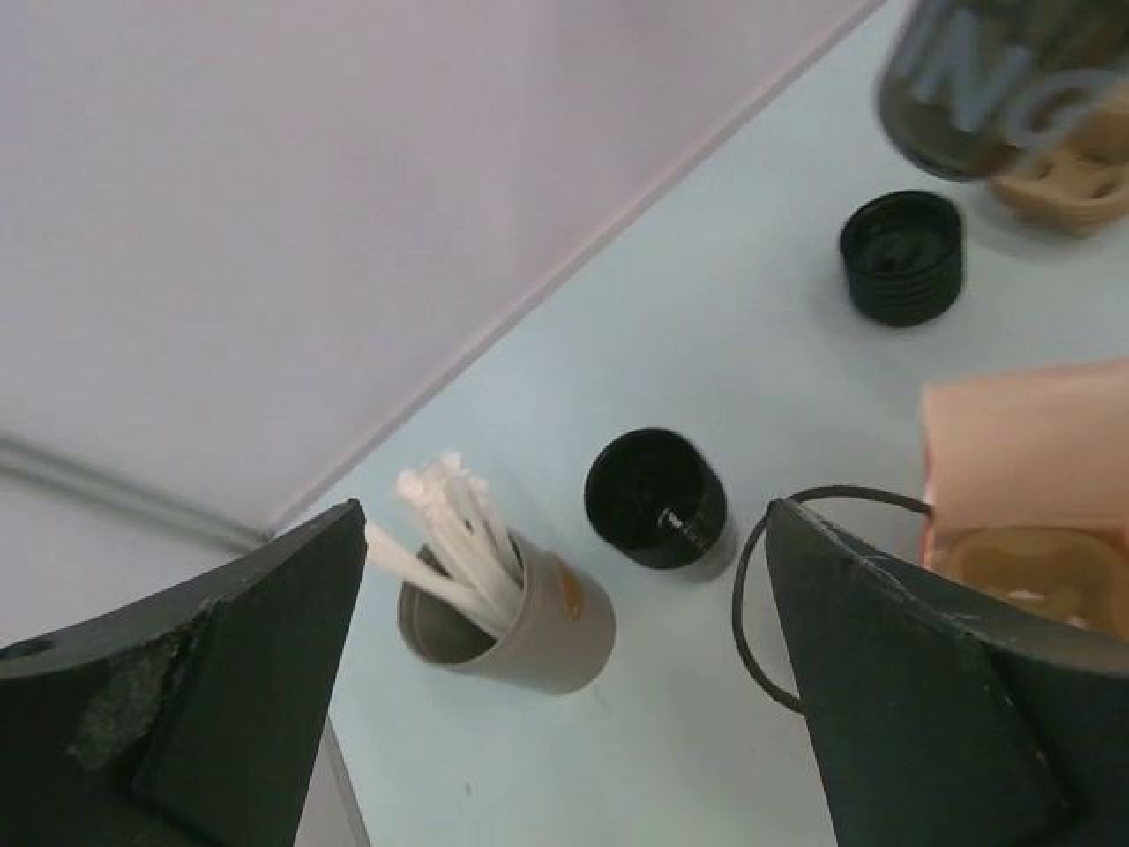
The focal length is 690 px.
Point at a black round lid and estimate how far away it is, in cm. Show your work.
Pixel: (904, 242)
Opposite edges: (901, 193), (901, 325)
Apparent size = 325 - 193 = 132 px
Real size ≈ 10.5 cm
Depth = focal length · real size / apparent size = 690 · 10.5 / 132 = 54.9 cm
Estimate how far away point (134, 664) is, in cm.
7.0
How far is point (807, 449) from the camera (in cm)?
57.1
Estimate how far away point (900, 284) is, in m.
0.522
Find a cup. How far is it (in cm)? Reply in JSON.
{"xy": [657, 503], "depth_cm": 54.1}
